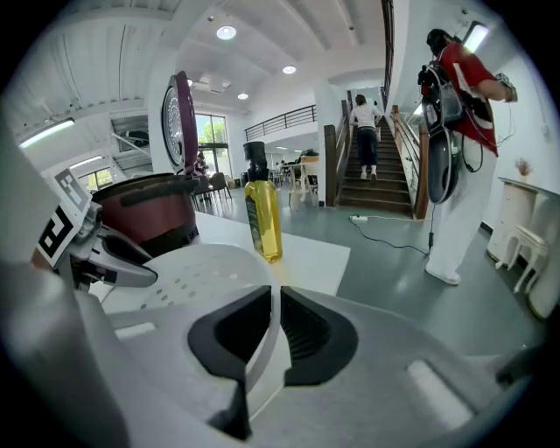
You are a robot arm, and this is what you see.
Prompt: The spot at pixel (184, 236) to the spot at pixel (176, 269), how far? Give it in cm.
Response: 16.3

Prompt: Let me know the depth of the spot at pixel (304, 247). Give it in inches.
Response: 11.1

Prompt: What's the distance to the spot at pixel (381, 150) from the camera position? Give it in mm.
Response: 2341

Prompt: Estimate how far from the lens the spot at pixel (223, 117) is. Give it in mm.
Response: 5642

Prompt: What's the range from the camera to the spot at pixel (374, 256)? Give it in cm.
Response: 91.3

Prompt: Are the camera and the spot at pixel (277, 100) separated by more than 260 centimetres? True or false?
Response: true

